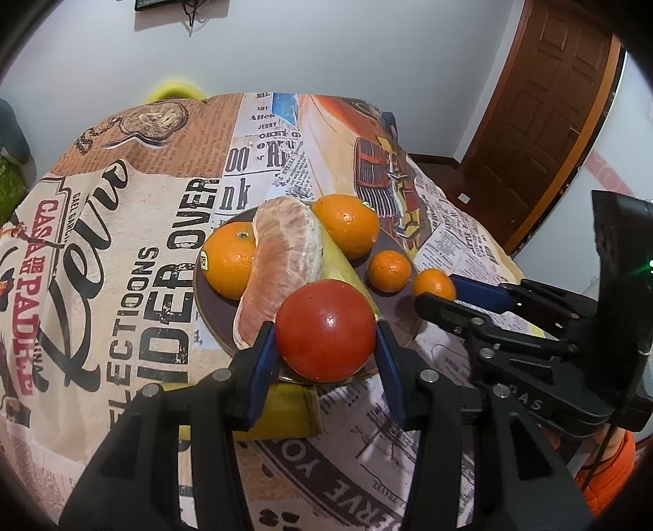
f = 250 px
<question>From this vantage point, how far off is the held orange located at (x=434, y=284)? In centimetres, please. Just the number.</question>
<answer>16.1</answer>
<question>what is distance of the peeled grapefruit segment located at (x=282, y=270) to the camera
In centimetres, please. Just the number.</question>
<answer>14.9</answer>
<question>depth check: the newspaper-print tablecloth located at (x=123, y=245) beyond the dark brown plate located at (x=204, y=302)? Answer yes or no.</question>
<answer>yes</answer>
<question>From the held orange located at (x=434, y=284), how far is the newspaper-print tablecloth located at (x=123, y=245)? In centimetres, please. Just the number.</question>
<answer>28.3</answer>
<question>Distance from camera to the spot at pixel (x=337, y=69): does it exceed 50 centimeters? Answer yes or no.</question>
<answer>yes</answer>
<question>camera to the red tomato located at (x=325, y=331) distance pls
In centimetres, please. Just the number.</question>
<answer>9.7</answer>
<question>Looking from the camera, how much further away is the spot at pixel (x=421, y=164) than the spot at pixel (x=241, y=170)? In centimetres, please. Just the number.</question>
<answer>148.6</answer>
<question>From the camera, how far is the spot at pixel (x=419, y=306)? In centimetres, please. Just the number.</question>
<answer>15.7</answer>
